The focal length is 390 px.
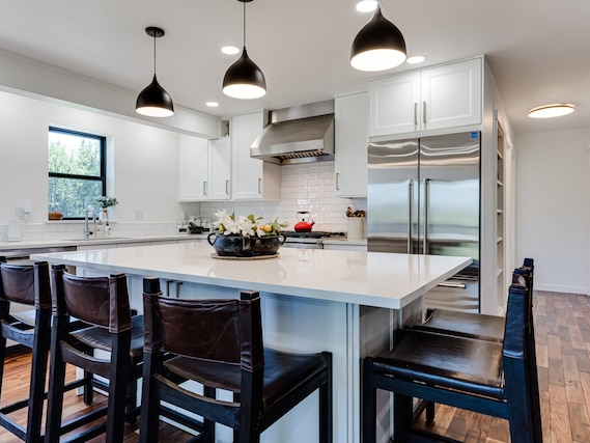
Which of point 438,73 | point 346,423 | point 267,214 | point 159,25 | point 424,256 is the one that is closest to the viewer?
point 346,423

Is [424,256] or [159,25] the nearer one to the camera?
[424,256]

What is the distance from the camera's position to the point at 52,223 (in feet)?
12.9

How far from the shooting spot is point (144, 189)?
4.96m

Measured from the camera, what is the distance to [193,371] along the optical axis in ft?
3.98

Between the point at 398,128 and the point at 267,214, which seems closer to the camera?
the point at 398,128

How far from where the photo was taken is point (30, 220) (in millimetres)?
3754

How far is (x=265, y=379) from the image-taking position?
1.18 meters

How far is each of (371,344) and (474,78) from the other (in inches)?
102

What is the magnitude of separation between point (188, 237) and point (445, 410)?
3.44 m

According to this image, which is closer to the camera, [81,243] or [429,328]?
[429,328]

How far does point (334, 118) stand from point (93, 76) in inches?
94.3

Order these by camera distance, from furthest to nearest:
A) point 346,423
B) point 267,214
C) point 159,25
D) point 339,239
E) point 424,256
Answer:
1. point 267,214
2. point 339,239
3. point 159,25
4. point 424,256
5. point 346,423

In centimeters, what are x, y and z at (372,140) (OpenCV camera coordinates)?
(73, -76, 366)

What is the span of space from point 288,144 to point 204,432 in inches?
123

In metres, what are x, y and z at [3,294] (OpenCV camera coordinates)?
(-1.35, 0.34, 1.75)

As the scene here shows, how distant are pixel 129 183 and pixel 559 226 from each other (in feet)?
20.6

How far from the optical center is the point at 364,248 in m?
3.85

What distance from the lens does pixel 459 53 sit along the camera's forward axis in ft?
10.2

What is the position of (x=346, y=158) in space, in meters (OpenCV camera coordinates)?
(0.55, -0.67, 4.11)

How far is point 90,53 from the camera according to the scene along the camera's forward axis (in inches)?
118

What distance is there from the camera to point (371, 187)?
12.0 ft

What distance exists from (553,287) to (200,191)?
556 centimetres
